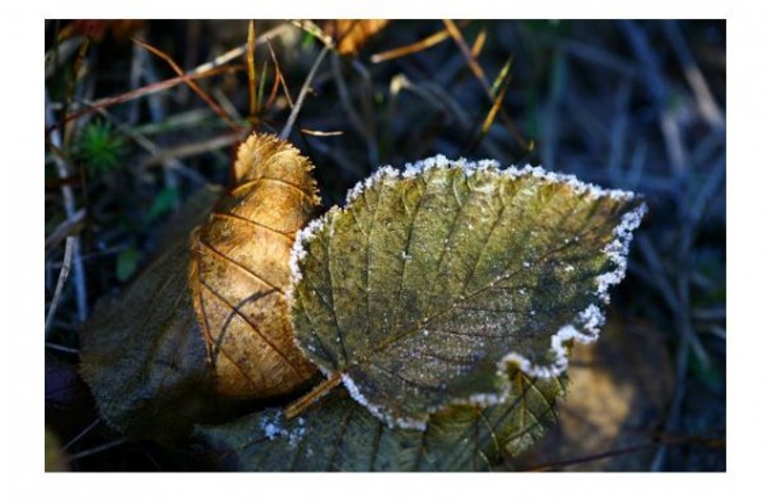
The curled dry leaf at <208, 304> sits 7.8 in from the camera.
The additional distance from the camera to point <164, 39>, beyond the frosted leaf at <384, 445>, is 2.8 in.
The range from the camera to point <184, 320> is 7.8 in.
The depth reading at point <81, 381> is 8.3 in.
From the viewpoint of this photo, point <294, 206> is 7.7 in away.
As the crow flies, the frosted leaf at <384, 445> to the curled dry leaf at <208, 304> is 1.6 in.
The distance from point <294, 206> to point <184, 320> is 1.1 in.
